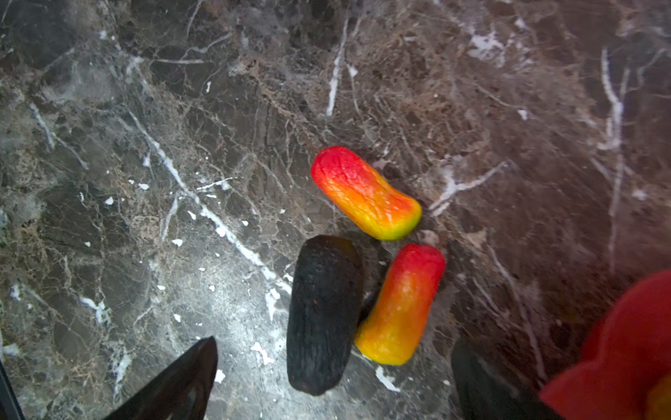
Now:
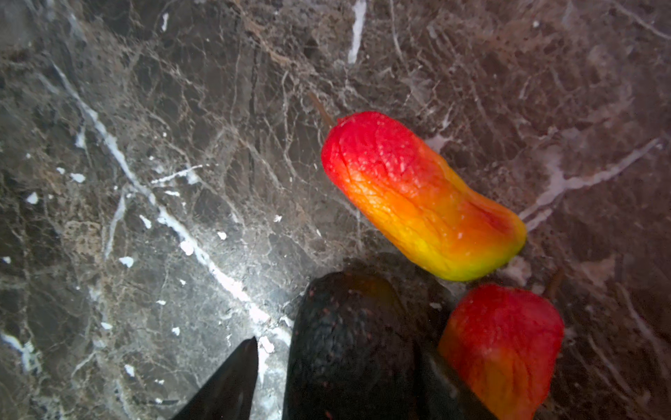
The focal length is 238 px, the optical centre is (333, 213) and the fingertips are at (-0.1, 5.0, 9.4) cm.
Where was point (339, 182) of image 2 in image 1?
[321, 185]
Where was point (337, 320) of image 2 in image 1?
[319, 253]
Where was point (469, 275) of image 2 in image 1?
[394, 235]
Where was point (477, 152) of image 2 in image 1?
[405, 169]
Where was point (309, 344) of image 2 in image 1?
[304, 269]
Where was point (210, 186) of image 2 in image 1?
[238, 191]
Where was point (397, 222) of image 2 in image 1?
[353, 206]
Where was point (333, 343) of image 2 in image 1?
[317, 265]
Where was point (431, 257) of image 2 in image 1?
[372, 225]
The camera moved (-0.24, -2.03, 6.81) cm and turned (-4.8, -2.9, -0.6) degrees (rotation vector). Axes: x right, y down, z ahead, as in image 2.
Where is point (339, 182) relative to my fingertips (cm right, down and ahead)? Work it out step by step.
Same point in image 1: (321, 185)
Lens distortion: small
Corrected for the turn = (321, 185) rotated by (4.8, 2.9, 0.6) degrees = (333, 165)
Shift in y = 165 - 182 = -17 px
Pixels from centre = 165 - 213 = -48 px
Depth = (focal length * move down - pixels from centre * move ahead) / shift = (238 * (-2.03) - (-48) * 6.81) / (-17) = (-483.14 - (-326.88)) / (-17) = -156.26 / (-17) = 9.2 cm
Right of the camera = (x - centre x) * depth / focal length = (339 - 333) * 9.2 / 238 = 0.2 cm
Down from the camera = (y - centre y) * depth / focal length = (182 - 213) * 9.2 / 238 = -1.2 cm
Offset = (right, down, depth) - fingertips = (0.2, -1.2, 9.2) - (-0.1, 5.0, 9.4) = (0.3, -6.2, -0.2) cm
Is that point where the fingertips would close? no
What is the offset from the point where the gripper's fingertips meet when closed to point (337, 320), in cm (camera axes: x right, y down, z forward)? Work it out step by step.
Same point in image 1: (319, 253)
Lens distortion: small
Corrected for the turn = (319, 253) rotated by (4.8, 2.9, 0.6) degrees = (331, 233)
Shift in y = 233 - 320 = -87 px
Pixels from centre = 233 - 213 = 20 px
Depth = (focal length * move down - pixels from centre * move ahead) / shift = (238 * (-2.03) - 20 * 6.81) / (-87) = (-483.14 - 136.2) / (-87) = -619.34 / (-87) = 7.1 cm
Right of the camera ~ 0.1 cm
Down from the camera ~ 3.0 cm
Offset = (right, down, depth) - fingertips = (0.1, 3.0, 7.1) - (-0.1, 5.0, 9.4) = (0.2, -2.0, -2.3) cm
Is that point where the fingertips would close? no
